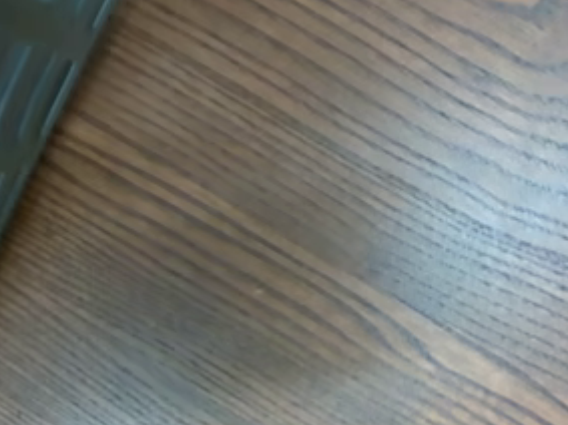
depth to the surface at (310,275): 25 cm
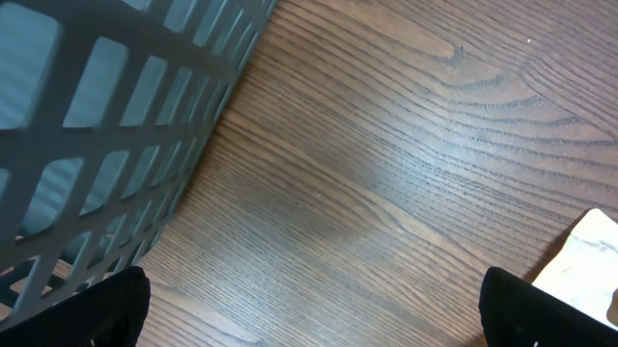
depth to the surface at (61,25): 7 cm
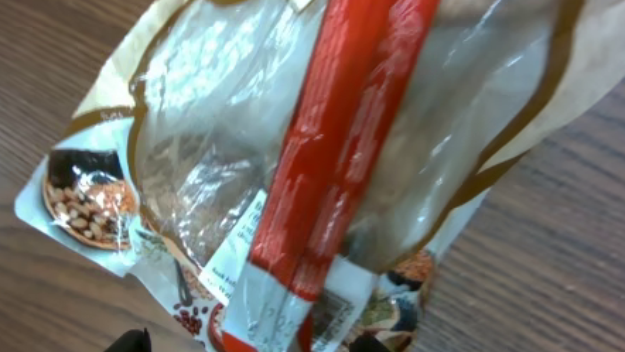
depth to the surface at (102,168): 16 cm
